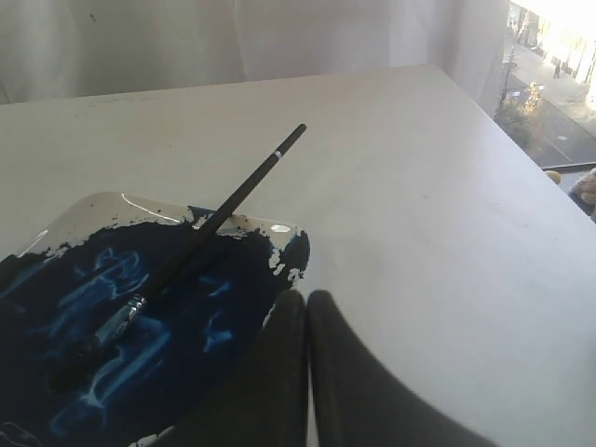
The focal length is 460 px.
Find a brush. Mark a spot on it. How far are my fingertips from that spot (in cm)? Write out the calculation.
Where the fingertips would meet: at (303, 332), depth ≈ 12.0 cm
Brush: at (86, 356), depth ≈ 30.5 cm
Forward = object depth − fingertip depth = 30.5 − 12.0 = 18.5 cm
Right of the fingertips ≈ -14.1 cm
Down from the fingertips ≈ 6.7 cm
Total distance = √(forward² + right² + down²) = √(18.5² + (-14.1)² + 6.7²) = 24.2 cm
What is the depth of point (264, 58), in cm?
77.6
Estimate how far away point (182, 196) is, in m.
0.46
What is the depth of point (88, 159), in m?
0.54
